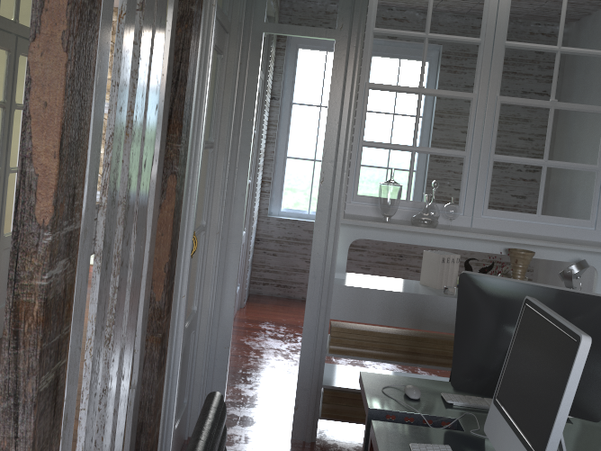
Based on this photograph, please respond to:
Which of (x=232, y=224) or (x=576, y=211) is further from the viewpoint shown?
(x=576, y=211)

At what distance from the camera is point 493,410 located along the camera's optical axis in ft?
7.73

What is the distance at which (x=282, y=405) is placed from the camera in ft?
15.9

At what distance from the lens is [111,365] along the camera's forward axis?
83.2 inches

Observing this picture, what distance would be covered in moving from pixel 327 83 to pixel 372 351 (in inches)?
168

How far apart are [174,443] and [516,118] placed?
2537mm

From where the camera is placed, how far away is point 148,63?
2117 mm

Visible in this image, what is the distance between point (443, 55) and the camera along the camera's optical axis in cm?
447

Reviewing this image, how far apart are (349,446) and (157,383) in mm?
1913

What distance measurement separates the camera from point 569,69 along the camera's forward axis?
14.7ft

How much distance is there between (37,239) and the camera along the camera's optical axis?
1314 mm

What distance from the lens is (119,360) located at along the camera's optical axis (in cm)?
227

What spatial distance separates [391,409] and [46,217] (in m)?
1.70

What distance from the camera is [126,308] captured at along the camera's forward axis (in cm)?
226

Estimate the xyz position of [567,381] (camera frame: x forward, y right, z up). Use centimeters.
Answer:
(190, 62, -36)

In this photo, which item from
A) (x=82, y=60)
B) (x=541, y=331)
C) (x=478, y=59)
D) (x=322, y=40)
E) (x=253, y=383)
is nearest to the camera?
(x=82, y=60)

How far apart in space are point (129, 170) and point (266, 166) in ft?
19.4

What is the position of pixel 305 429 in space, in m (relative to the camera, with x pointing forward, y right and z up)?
(4.32, 0.02, -1.09)

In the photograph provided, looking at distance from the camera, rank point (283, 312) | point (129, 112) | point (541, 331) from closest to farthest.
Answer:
point (129, 112) → point (541, 331) → point (283, 312)

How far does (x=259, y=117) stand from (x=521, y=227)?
10.4ft

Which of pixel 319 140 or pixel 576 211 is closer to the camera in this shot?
pixel 576 211

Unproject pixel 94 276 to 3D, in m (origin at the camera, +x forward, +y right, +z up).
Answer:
(1.87, -0.49, -0.12)

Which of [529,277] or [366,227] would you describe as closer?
[366,227]
